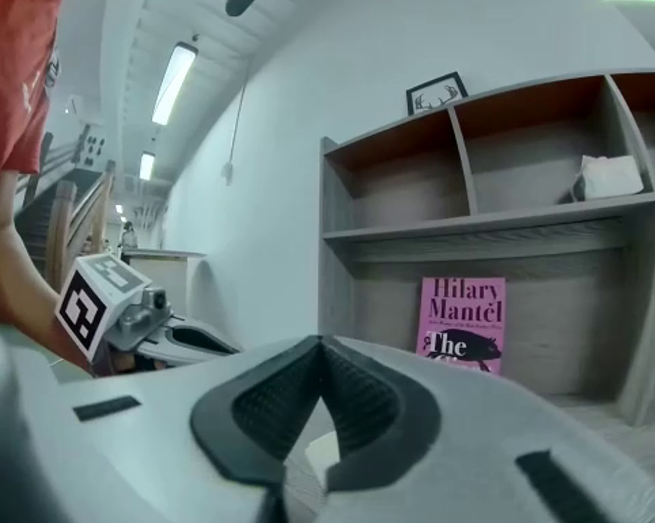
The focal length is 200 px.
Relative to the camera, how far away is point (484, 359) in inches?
12.14

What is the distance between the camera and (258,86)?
112.5cm

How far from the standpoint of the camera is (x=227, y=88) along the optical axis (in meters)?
1.660

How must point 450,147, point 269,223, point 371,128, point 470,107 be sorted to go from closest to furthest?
point 470,107, point 450,147, point 371,128, point 269,223

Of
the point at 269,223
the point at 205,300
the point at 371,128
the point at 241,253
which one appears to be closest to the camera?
the point at 371,128

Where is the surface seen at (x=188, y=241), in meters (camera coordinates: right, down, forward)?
(-1.535, -0.195, 1.988)

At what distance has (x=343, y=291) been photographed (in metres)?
0.523

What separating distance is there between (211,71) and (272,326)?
2597 millimetres

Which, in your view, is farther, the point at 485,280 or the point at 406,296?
the point at 406,296

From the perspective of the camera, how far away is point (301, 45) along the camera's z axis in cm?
81.8

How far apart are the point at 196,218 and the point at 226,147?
0.815 meters

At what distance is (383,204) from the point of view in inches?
19.96

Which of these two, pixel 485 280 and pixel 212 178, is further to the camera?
pixel 212 178

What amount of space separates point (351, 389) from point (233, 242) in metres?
1.224

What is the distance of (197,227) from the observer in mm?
1742

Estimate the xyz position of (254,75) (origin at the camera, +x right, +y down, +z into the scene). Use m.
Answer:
(-0.589, -1.498, 1.211)

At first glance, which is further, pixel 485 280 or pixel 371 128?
pixel 371 128

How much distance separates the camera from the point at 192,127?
2.340m

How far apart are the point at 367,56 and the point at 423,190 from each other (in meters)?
0.590

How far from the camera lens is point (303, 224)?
0.734 metres

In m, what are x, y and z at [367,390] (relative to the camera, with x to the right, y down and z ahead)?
(0.015, 0.049, 0.073)

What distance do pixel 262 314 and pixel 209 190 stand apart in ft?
4.291

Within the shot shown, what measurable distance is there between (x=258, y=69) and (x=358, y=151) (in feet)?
5.148
